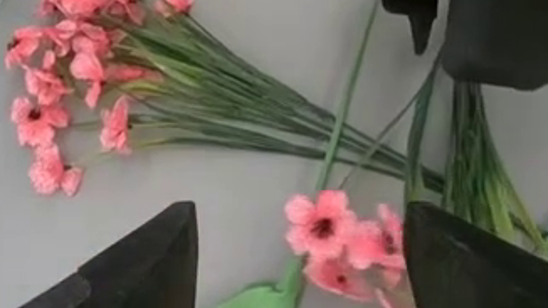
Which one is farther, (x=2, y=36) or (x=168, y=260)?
(x=2, y=36)

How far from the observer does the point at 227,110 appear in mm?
339

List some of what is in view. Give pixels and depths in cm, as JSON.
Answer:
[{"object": "spray", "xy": [347, 246], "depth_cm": 29.5}]

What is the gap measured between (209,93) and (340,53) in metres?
0.089

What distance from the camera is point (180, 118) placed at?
0.338 meters

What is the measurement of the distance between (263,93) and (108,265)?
10.74 inches

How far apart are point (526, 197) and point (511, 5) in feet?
0.596

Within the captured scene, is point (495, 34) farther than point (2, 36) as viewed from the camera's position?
No

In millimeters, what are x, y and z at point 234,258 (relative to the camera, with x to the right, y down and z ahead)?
(-24, 61, 323)

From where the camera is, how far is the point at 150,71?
0.342 m

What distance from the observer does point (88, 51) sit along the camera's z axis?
32.5 cm

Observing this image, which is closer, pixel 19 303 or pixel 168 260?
pixel 168 260

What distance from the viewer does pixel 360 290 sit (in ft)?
1.017

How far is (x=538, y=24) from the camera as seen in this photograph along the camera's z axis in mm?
186

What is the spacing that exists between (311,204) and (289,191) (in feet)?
0.076

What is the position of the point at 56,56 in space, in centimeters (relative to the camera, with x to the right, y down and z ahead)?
(-13.9, -6.2, 33.8)

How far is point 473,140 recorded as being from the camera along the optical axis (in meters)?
0.337

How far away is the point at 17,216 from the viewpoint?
0.331 metres
